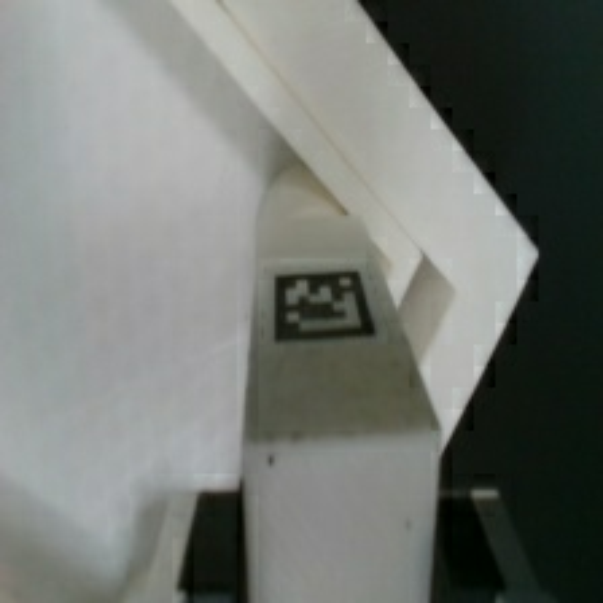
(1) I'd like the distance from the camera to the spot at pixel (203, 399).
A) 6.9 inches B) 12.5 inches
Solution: A)
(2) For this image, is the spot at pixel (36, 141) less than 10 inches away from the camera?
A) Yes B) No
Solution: A)
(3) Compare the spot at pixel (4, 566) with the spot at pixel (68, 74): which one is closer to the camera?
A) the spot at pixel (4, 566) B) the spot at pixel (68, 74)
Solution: B)
